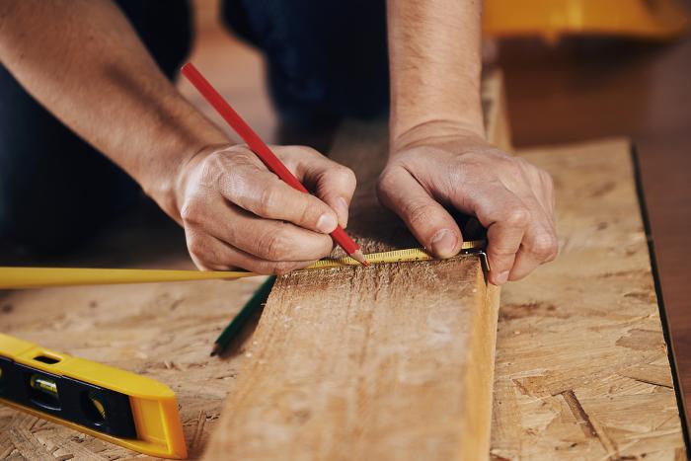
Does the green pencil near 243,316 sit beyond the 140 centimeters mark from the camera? No
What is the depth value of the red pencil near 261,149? 63.0 centimeters
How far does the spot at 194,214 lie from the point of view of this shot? 65.0 centimeters
